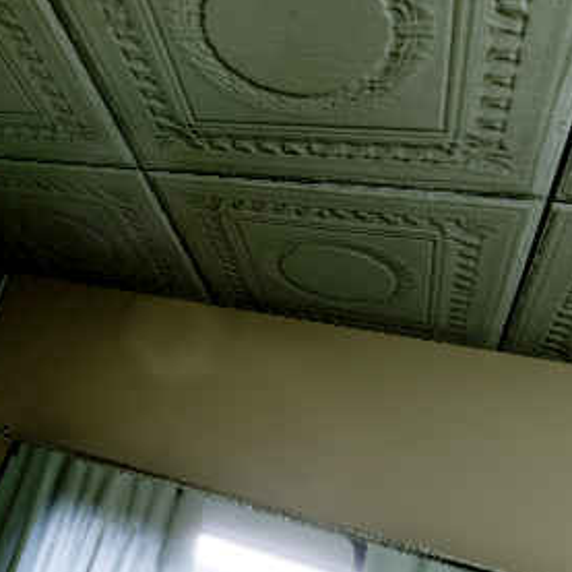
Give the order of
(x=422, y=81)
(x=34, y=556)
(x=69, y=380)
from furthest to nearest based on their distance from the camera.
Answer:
(x=69, y=380), (x=34, y=556), (x=422, y=81)

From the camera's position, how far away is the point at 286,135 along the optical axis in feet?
5.10

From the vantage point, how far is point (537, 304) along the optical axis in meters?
2.04

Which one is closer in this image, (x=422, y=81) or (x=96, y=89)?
(x=422, y=81)

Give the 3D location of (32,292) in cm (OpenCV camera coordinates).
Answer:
(-113, 3, 276)

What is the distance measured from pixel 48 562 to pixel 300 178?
5.16 feet

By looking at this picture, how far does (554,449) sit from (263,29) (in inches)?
63.8

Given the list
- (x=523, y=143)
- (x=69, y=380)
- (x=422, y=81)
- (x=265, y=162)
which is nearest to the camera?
(x=422, y=81)

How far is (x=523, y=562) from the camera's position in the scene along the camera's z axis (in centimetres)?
211

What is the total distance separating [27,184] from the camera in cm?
204

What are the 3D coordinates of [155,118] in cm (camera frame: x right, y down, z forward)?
(-33, -41, 159)

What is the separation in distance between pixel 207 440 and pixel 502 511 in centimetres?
95

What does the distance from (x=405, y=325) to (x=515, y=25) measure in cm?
132

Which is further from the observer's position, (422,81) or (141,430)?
(141,430)

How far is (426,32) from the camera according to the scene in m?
1.22

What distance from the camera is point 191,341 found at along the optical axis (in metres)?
2.56

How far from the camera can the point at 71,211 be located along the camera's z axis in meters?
2.14

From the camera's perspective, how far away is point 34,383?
8.41ft

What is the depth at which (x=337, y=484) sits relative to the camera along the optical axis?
226cm

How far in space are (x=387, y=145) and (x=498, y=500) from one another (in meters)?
1.24

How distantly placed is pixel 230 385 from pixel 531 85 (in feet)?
4.98

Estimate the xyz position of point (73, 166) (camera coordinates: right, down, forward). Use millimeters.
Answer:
(-639, -358, 1871)
